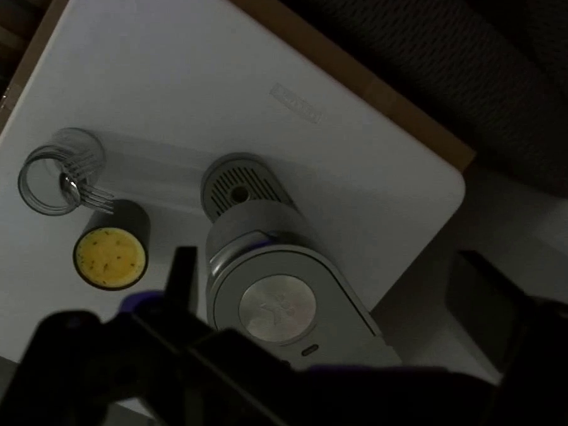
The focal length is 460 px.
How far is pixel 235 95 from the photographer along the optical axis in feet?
2.014

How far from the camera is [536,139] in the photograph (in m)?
0.785

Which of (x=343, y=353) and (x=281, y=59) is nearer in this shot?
(x=343, y=353)

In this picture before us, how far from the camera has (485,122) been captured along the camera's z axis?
30.12 inches

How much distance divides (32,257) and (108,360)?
0.624m

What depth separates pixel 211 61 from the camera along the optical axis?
23.24 inches

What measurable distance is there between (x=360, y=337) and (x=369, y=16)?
1.471ft

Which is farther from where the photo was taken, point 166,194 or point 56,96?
point 166,194

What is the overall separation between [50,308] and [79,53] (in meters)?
0.379

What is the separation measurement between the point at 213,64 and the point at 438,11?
324 mm

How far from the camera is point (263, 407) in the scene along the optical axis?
0.077m

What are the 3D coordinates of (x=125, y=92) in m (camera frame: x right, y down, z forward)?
(-0.206, -0.156, 0.583)

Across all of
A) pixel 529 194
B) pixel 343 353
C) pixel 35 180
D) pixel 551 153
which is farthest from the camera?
pixel 529 194

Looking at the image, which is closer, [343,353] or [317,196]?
[343,353]

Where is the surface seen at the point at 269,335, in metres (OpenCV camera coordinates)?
(-0.013, 0.102, 0.385)

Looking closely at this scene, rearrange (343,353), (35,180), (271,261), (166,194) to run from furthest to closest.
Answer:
(166,194) → (35,180) → (343,353) → (271,261)

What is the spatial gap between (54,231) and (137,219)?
0.452 ft

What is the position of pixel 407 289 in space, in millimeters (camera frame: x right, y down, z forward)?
(265, 167, 1034)

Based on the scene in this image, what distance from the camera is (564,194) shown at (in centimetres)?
86.7

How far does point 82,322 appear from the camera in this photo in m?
0.103

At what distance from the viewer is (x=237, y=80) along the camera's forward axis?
0.606 m

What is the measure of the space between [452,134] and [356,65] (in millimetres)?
195

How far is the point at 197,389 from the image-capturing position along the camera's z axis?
0.093m
